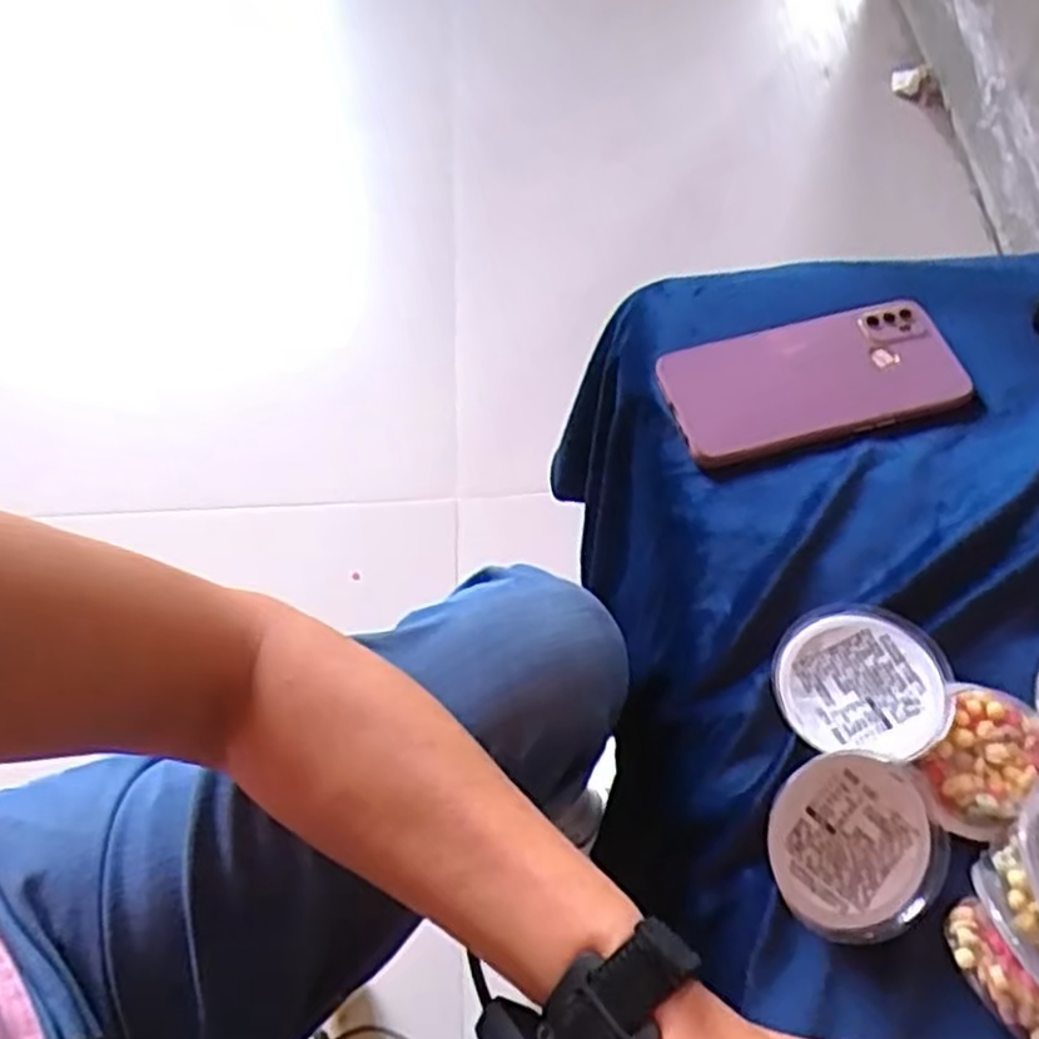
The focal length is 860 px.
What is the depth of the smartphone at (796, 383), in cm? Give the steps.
Edges: (673, 419), (951, 348)
Real size across the line of sight: about 16.1 cm
Size in pixels = sqrt((951 - 673)^2 + (419 - 348)^2) = 287 px
Depth = focal length * real size / size in pixels = 860 * 16.1 / 287 = 48.2 cm
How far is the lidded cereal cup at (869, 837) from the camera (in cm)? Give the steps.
Edges: (858, 754), (858, 944)
Real size across the line of sight: about 7.9 cm
Size in pixels = 944 - 754 = 190 px
Depth = focal length * real size / size in pixels = 860 * 7.9 / 190 = 35.8 cm
